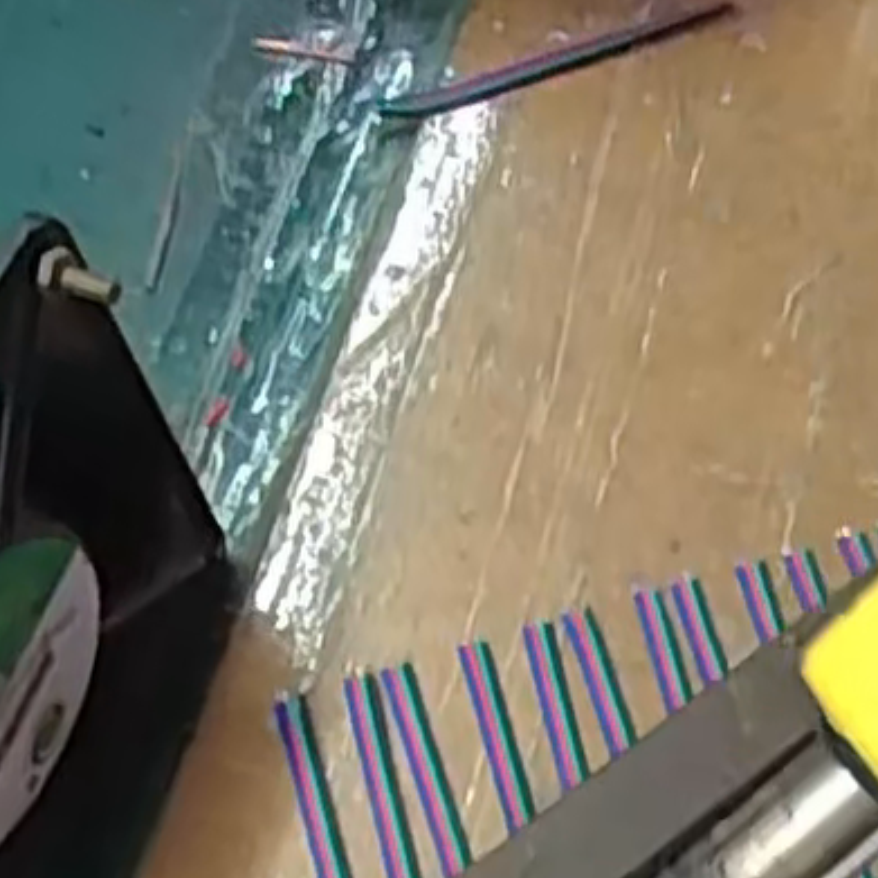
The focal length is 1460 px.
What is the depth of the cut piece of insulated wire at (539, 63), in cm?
36.9
